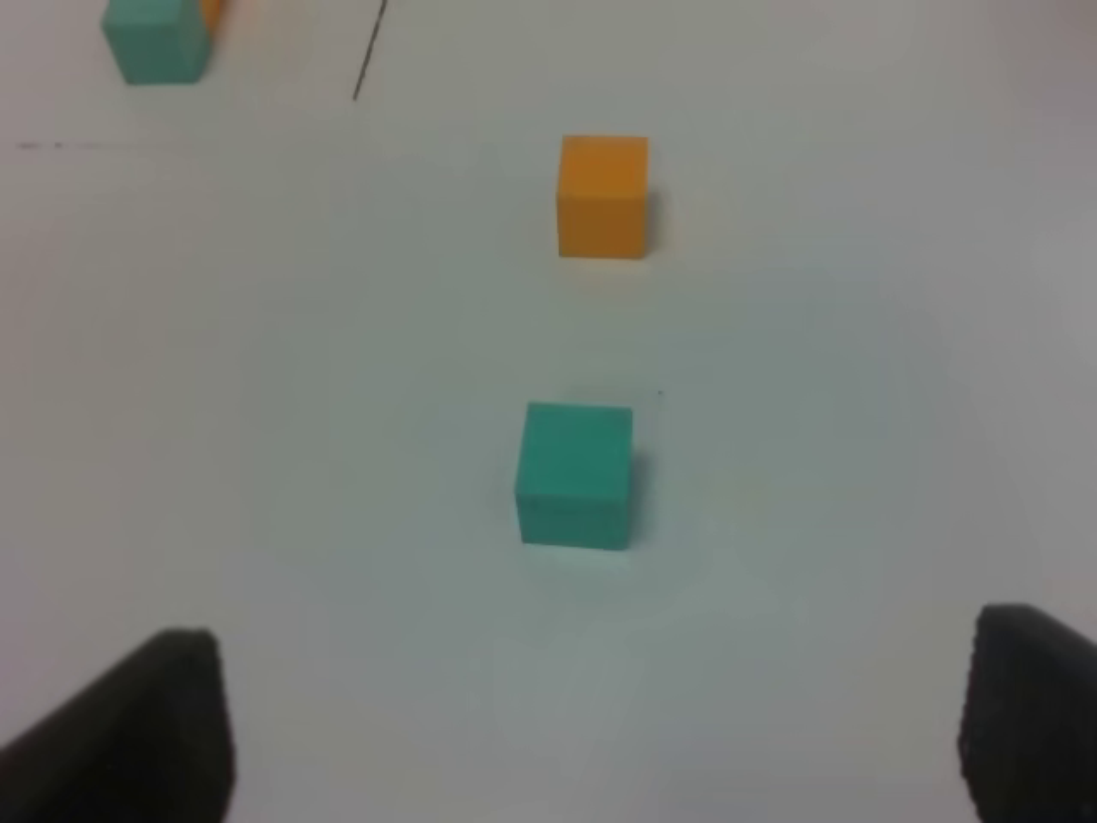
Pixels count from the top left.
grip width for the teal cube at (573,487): 4.0 cm
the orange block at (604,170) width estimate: 3.9 cm
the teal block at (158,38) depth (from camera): 55.2 cm
